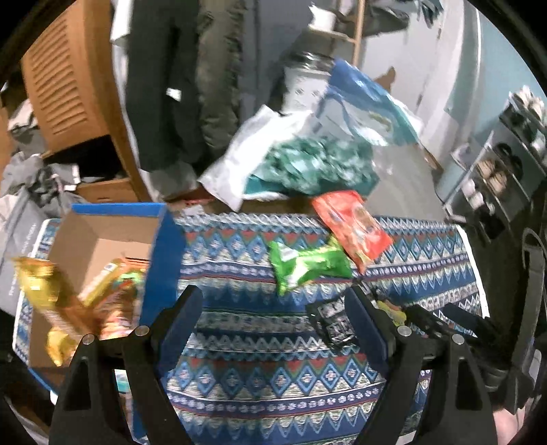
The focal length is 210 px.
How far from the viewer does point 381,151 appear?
0.391 meters

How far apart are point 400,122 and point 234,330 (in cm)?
45.5

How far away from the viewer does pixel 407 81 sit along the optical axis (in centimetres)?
102.9

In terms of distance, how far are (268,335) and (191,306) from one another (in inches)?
8.08

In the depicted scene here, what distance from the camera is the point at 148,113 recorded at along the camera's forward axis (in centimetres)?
38.0

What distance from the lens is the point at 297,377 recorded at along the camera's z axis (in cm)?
23.5

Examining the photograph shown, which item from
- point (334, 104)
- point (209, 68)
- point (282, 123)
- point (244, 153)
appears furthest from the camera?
point (282, 123)

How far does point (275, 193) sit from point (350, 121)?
0.229 m

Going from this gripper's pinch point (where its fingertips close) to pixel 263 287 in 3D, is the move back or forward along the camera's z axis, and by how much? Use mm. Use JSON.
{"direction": "forward", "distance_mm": 173}

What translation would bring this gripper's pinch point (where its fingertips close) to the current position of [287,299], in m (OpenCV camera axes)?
(0.023, 0.067, 0.171)

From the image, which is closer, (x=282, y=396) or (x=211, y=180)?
(x=282, y=396)

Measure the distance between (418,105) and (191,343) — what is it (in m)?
1.977

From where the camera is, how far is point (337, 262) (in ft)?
0.949

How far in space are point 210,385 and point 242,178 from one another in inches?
15.42

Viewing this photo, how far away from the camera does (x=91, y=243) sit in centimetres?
30.3

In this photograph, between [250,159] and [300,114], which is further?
[300,114]

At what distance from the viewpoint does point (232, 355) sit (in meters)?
0.237

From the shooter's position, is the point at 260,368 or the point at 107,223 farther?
the point at 107,223

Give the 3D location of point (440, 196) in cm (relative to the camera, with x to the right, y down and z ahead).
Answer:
(106.5, -21.5, 100.5)

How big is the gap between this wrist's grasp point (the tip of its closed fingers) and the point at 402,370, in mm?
94

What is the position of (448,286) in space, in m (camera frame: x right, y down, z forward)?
(0.364, 0.115, 0.308)

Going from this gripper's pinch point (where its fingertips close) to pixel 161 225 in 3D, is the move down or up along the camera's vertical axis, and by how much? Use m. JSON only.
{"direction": "up", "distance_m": 0.041}

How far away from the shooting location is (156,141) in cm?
43.4

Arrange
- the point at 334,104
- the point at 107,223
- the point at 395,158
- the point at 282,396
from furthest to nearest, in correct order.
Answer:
1. the point at 395,158
2. the point at 334,104
3. the point at 107,223
4. the point at 282,396

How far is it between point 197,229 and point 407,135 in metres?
0.432

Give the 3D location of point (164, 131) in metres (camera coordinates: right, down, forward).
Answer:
(-0.268, -0.246, 0.429)

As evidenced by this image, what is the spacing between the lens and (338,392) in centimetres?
22.0
